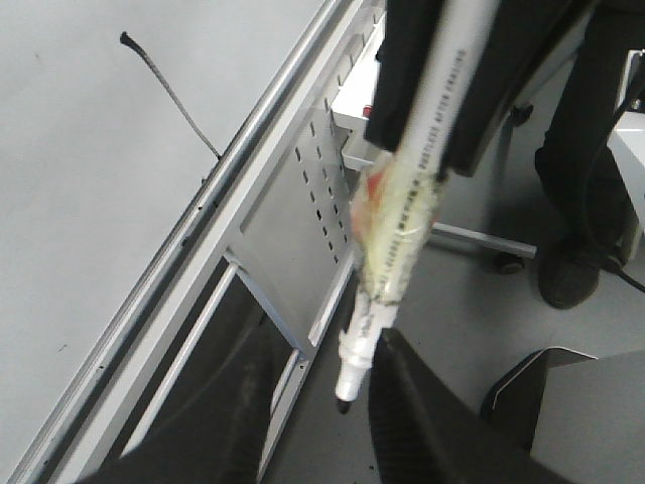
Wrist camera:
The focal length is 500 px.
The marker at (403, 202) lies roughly 50 millimeters from the fingertips.
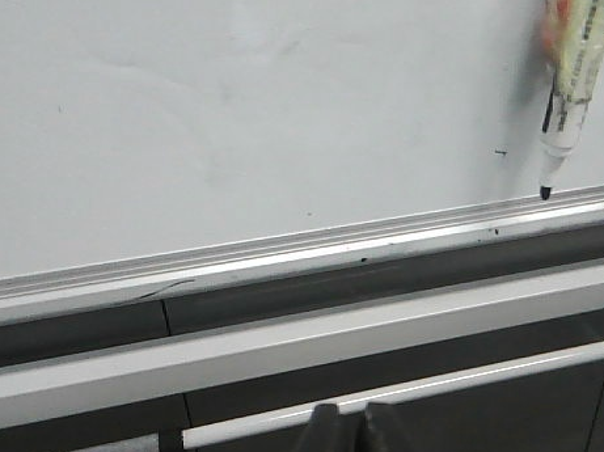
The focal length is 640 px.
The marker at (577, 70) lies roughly 181 millimeters from the fingertips.
